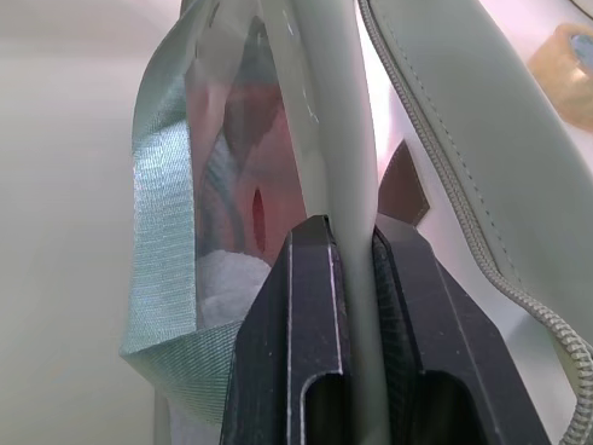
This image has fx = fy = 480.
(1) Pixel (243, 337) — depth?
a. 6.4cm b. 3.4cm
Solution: a.
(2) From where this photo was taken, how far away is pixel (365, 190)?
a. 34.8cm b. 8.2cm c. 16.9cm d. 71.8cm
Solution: b.
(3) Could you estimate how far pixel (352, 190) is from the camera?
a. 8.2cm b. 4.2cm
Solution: a.
